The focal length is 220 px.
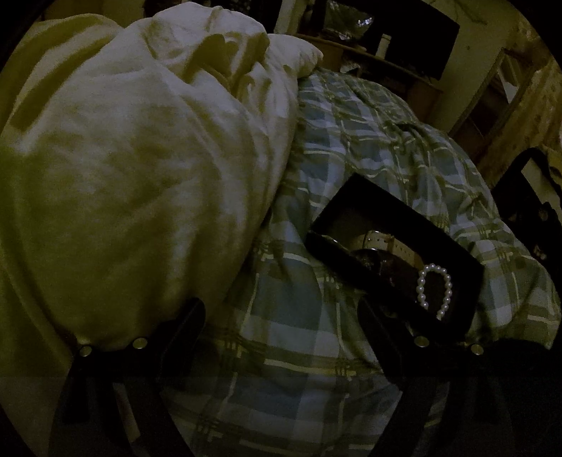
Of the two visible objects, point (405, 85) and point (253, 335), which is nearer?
point (253, 335)

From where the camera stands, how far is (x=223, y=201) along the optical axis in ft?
0.442

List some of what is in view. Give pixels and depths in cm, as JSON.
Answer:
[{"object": "checked bedspread", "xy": [292, 318], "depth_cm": 17.3}]

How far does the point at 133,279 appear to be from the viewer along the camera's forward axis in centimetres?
7.3

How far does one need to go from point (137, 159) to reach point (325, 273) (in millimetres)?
191

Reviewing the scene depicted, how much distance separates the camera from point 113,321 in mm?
62

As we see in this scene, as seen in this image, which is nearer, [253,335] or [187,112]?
[187,112]

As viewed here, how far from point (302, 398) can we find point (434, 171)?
1.172 ft

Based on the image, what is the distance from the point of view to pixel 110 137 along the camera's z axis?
0.062 metres

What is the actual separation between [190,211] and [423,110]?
192.1 centimetres

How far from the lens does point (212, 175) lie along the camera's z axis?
12.4 cm

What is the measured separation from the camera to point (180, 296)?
98 mm

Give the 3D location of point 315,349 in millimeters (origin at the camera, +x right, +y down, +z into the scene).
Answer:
(30, 103, 164)

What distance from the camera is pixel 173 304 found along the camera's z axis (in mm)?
93

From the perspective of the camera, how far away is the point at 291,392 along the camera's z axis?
0.149 m

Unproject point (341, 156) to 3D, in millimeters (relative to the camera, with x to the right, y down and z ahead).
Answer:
(89, -107, 304)

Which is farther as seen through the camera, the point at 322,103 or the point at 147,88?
the point at 322,103

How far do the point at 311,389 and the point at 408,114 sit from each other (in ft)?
2.204
